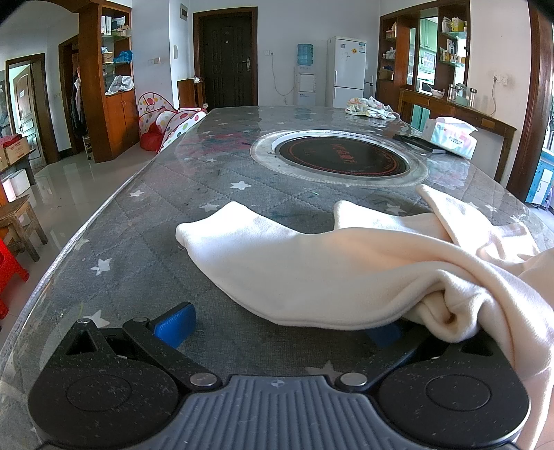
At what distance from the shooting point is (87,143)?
8.272 feet

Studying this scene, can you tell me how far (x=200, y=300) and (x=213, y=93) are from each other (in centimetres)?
450.6

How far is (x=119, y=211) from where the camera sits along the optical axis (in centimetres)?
25.9

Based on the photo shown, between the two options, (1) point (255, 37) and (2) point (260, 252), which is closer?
(2) point (260, 252)

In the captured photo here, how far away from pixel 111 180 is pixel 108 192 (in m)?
0.316

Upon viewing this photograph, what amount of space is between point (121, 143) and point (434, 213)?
3.510m

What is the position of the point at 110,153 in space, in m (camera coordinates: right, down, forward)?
(-2.047, -1.084, 2.492)

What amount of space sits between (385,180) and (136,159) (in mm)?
2933

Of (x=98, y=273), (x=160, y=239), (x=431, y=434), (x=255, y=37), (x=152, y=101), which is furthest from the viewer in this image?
(x=255, y=37)

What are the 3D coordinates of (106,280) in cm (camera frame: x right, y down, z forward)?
(-14.0, 3.0, 17.2)

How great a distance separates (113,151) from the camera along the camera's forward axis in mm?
2517

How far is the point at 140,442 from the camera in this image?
0.034 metres

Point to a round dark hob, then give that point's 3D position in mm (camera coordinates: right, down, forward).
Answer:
(341,155), at (106, -147, 409)

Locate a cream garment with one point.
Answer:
(311,262)

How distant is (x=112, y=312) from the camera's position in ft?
0.486

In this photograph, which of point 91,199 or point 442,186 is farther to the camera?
point 91,199

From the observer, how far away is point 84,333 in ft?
0.238

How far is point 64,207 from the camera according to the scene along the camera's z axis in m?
1.684

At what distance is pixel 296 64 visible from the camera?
11.235 feet
